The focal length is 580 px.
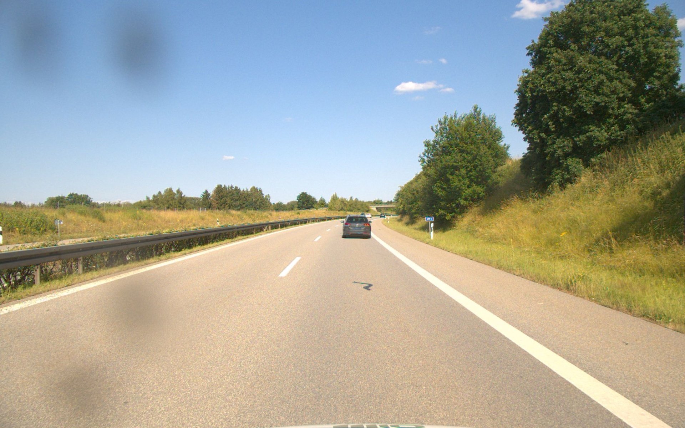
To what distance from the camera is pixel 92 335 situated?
7.02m

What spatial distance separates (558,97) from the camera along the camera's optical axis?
2999 cm

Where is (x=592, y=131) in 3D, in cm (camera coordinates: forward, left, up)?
(2883, -1225, 379)

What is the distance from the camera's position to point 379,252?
22.1 m

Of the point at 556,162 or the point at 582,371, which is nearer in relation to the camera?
the point at 582,371

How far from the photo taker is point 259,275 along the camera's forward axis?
13770 mm

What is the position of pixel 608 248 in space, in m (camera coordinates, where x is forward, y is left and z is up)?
(18.04, -8.17, -1.13)

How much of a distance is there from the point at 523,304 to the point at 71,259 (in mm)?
10776

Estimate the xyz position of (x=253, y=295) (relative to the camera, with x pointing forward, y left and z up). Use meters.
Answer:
(10.56, 1.74, -1.48)

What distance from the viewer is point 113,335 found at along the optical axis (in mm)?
7068

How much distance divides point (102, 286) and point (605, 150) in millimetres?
25962

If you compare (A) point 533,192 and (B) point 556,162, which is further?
(A) point 533,192

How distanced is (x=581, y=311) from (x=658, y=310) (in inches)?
43.6

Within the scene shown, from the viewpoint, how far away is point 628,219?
62.7 ft

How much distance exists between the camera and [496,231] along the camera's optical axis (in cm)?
3147

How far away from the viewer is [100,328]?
24.7 ft

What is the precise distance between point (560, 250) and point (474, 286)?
1085 cm

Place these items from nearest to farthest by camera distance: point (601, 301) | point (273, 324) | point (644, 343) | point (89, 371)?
point (89, 371) → point (644, 343) → point (273, 324) → point (601, 301)

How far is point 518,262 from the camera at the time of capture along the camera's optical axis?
16.1m

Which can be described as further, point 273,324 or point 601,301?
point 601,301

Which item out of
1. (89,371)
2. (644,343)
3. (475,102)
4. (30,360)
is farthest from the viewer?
(475,102)

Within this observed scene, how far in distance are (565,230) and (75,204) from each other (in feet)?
172

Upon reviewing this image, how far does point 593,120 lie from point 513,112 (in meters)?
5.44
